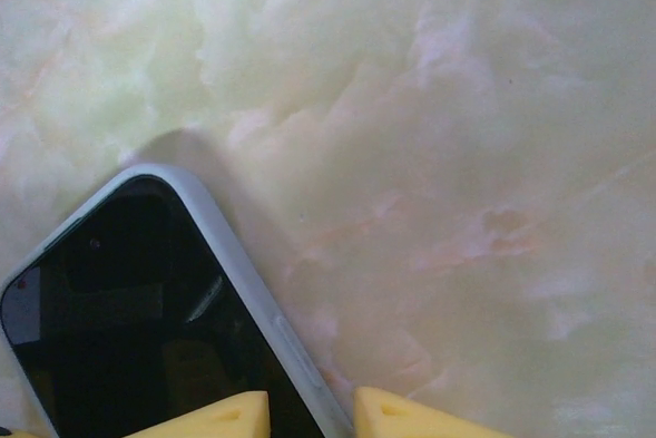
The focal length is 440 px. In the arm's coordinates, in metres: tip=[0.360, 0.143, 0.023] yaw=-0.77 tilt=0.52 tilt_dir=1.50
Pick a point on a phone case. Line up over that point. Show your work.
Phone case: pixel (330, 417)
Going straight down, the gripper lands at: (317, 402)
Gap right in the image ≈ 0.003 m
Gap up in the image ≈ -0.004 m
Image right, in the arm's axes = (cos(yaw), sin(yaw)) = (cos(-0.77), sin(-0.77)) = (0.718, -0.696)
Image up, in the arm's axes = (-sin(yaw), cos(yaw)) = (0.696, 0.718)
Move = gap right × image right + gap up × image up = 0.003 × (0.718, -0.696) + (-0.004) × (0.696, 0.718) = (-0.001, -0.005) m
New position = tip + move = (0.360, 0.143) + (-0.001, -0.005) = (0.359, 0.138) m
Length of the move = √((-0.001)² + (-0.005)²) = 0.005 m
Lined up to begin with (within 0.02 m)? 0.005 < 0.02, so yes
